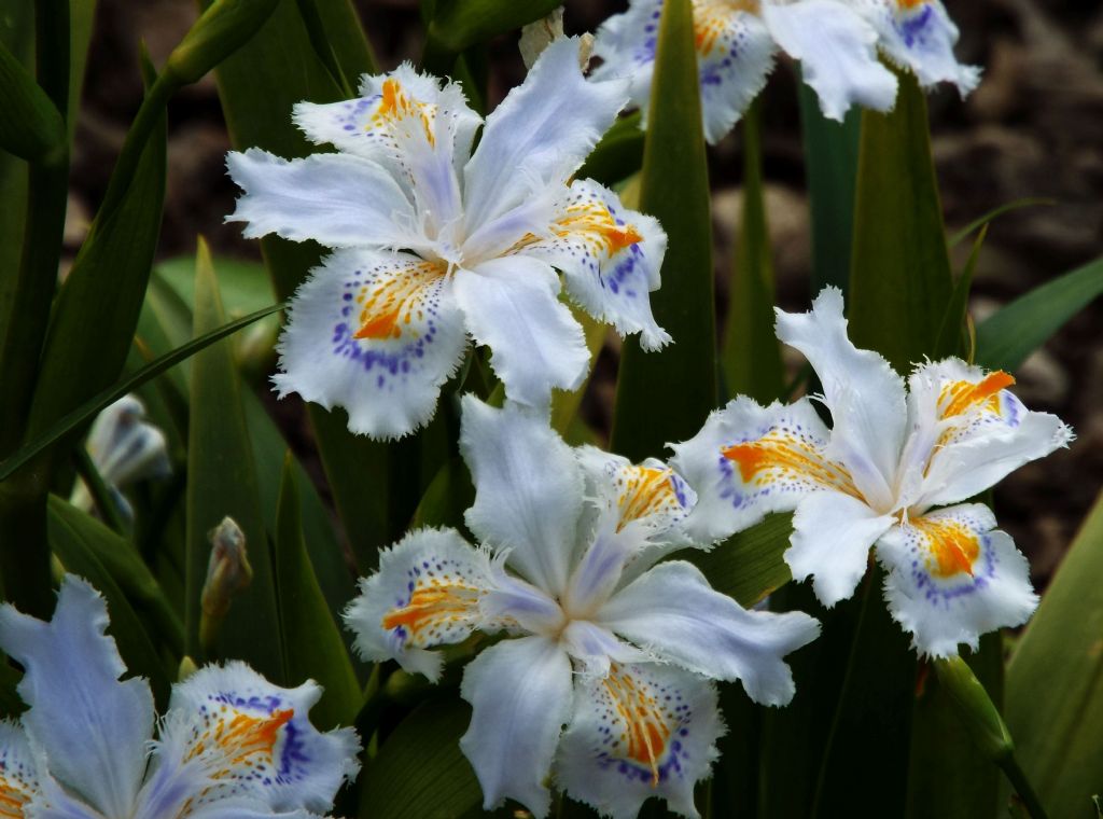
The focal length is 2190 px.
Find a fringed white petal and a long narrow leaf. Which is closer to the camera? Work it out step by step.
Fringed white petal: at (709, 629), depth ≈ 28.0 cm
Long narrow leaf: at (224, 496), depth ≈ 34.8 cm
Comparison: 28.0 < 34.8
Answer: fringed white petal
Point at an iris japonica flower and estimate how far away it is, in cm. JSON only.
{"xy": [450, 241], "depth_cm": 28.8}
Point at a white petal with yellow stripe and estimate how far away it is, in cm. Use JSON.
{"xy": [372, 339], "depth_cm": 27.6}
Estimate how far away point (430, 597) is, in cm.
28.0
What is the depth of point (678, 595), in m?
0.282
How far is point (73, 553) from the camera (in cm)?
33.6
